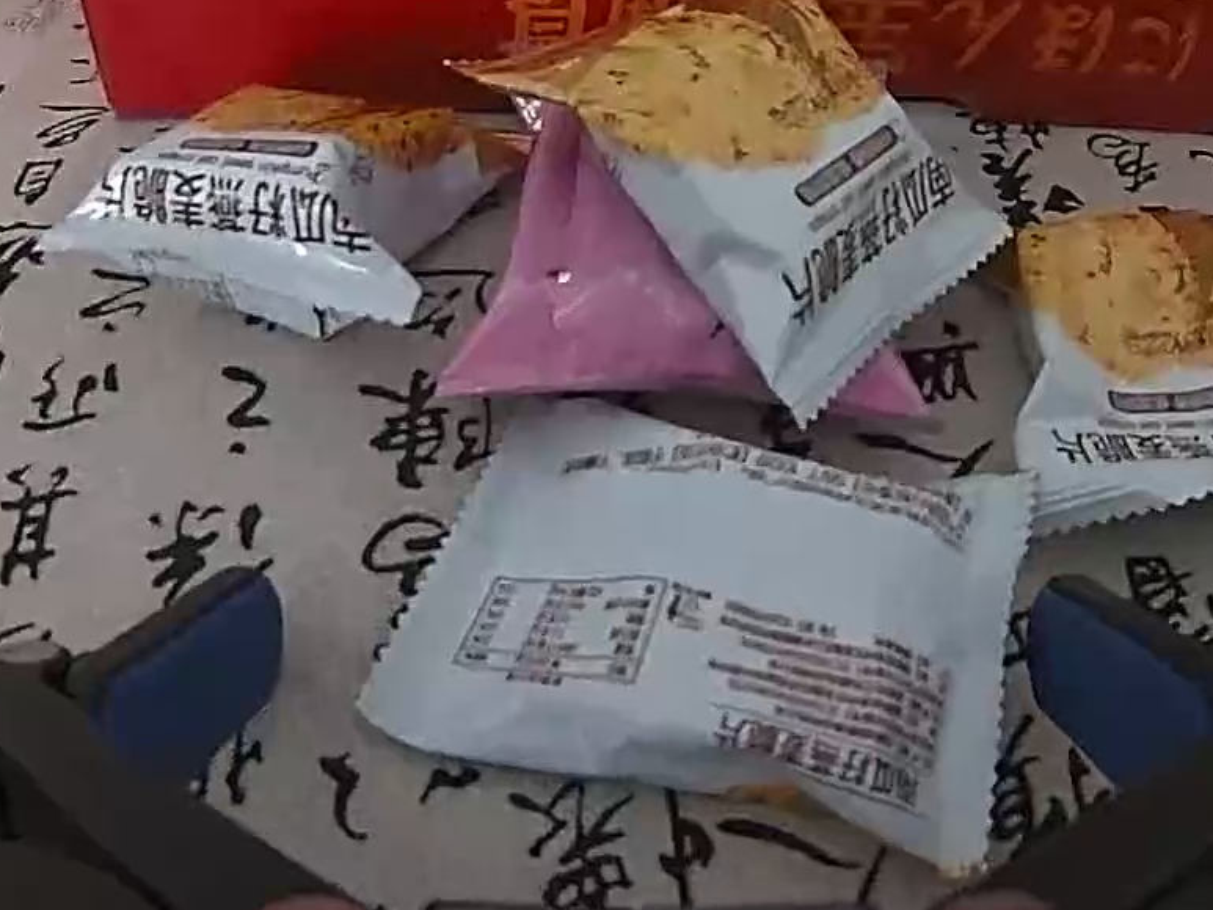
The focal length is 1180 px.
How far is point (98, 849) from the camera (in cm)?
6.5
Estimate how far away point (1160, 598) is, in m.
0.169
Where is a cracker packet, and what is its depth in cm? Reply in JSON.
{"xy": [653, 601], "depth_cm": 14.9}
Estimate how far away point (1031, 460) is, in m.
0.169
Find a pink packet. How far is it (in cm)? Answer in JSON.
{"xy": [592, 305], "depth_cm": 17.8}
